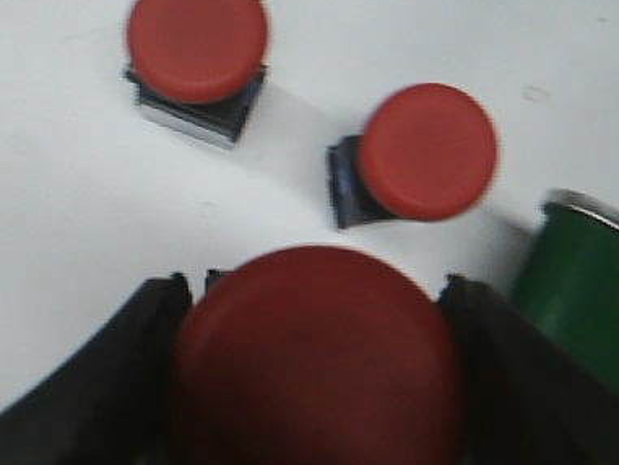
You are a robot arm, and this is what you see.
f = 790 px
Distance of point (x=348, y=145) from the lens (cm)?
25 cm

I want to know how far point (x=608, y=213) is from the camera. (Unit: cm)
22 cm

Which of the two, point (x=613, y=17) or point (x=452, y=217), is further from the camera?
Point (x=613, y=17)

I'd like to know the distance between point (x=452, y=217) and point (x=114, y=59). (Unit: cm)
14 cm

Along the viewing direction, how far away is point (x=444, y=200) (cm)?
21 cm

